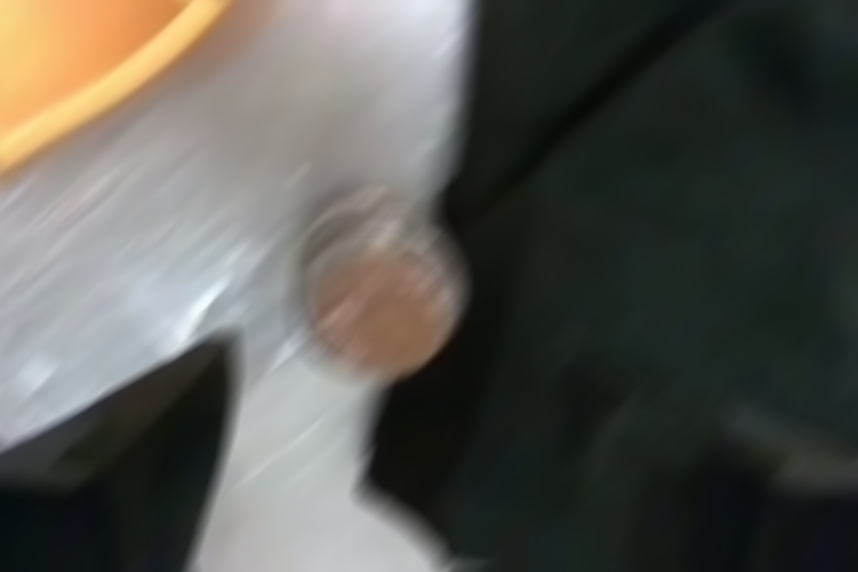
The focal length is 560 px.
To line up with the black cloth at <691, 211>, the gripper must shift right.
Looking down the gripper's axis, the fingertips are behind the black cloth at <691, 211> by 3.9 cm.
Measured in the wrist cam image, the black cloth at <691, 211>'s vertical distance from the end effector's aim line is 2.1 cm up.
